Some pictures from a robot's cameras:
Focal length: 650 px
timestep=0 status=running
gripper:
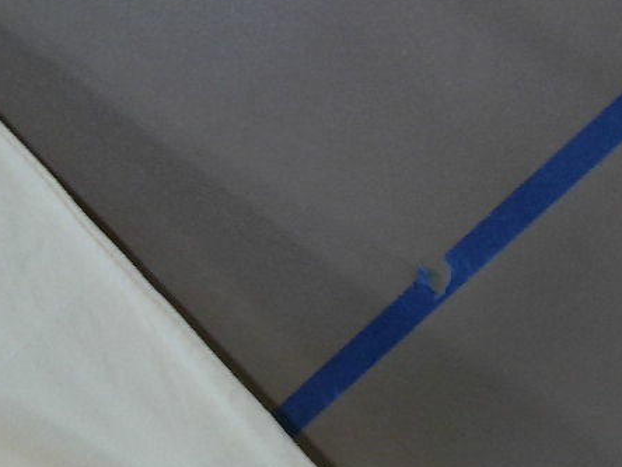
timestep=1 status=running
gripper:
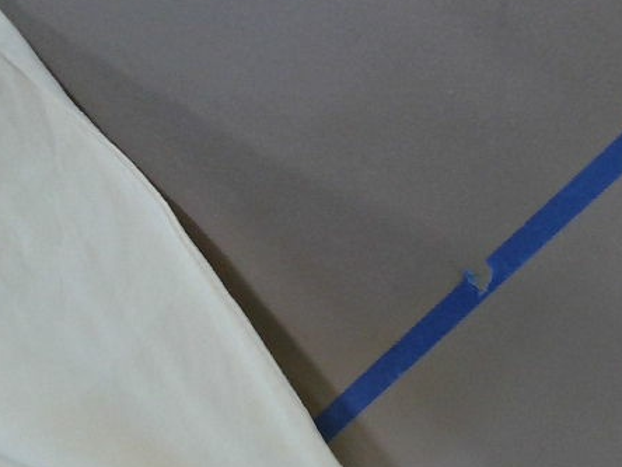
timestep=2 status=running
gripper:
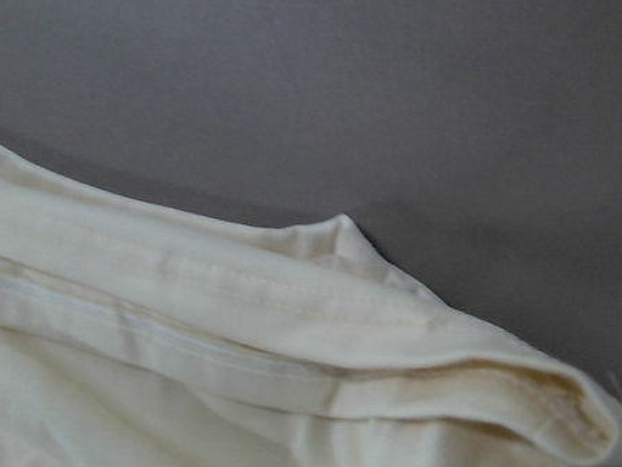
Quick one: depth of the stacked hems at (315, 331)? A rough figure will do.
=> 21 cm
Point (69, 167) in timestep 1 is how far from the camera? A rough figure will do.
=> 27 cm
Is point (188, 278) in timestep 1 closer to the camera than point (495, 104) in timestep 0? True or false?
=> false
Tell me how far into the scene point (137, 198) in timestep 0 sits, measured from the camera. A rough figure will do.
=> 21 cm
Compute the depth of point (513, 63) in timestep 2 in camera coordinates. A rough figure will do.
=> 19 cm
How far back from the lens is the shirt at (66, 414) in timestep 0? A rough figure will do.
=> 21 cm
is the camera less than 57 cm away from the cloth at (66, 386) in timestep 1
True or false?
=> true
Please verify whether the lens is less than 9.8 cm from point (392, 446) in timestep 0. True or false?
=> false
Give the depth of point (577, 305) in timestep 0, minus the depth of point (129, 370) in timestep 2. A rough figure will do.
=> -6 cm
